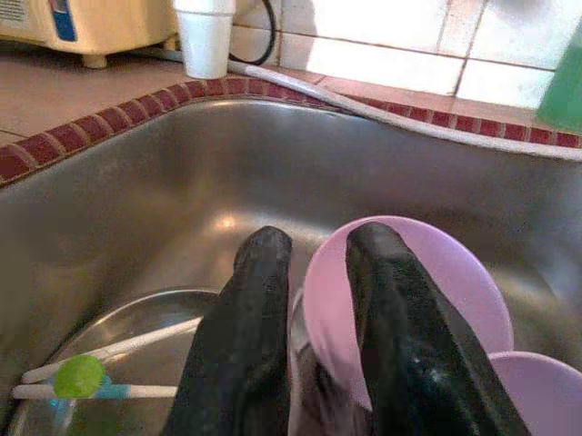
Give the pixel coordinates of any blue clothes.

Not in the image

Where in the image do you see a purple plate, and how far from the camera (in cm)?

column 459, row 283, 27.1 centimetres

